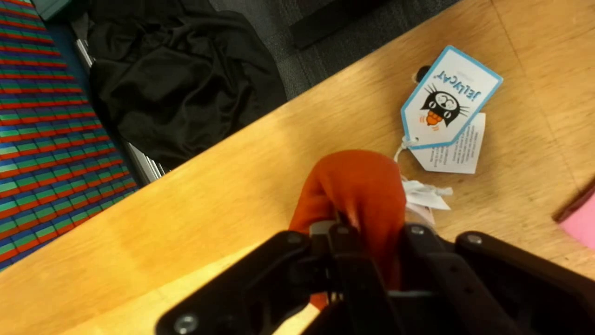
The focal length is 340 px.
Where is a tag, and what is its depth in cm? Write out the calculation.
Position in the image: (457, 86)
Edges: (418, 85), (469, 123)
Size in pixels = sqrt((469 - 418)^2 + (123 - 85)^2) = 64 px
True size ≈ 3.2 cm
Depth = focal length * true size / size in pixels = 340 * 3.2 / 64 = 17.0 cm
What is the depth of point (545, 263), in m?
0.107
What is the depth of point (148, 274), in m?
0.247
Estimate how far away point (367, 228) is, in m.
0.137
